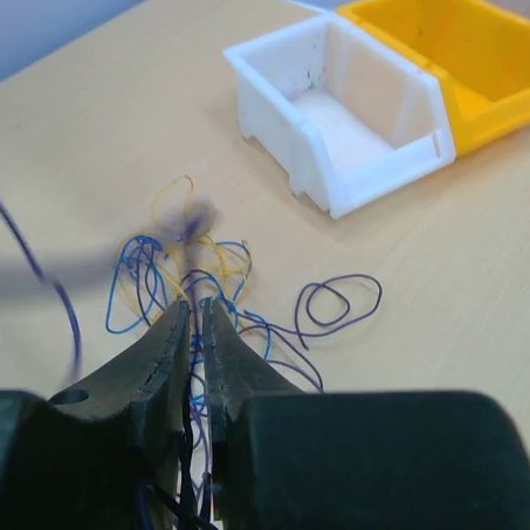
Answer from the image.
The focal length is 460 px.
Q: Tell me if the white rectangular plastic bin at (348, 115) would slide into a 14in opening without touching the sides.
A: Yes
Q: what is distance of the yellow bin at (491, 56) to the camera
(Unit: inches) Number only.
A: 16.8
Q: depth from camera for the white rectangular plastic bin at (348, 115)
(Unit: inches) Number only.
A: 18.0
